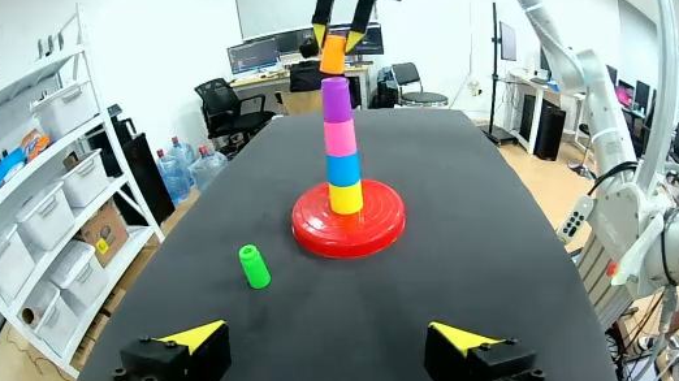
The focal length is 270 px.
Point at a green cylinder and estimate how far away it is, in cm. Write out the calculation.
Pixel: (254, 265)
Endpoints: (243, 246), (263, 287)
Size in the image = √((263 - 243)² + (287 - 246)²) = 46 px
Physical size ≈ 5.8 cm
Depth = focal length · physical size / size in the image = 270 · 5.8 / 46 = 34.0 cm
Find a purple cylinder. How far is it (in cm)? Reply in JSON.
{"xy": [337, 111], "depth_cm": 31.2}
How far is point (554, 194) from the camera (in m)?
1.638
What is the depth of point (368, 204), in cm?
40.8
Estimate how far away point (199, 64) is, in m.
2.352
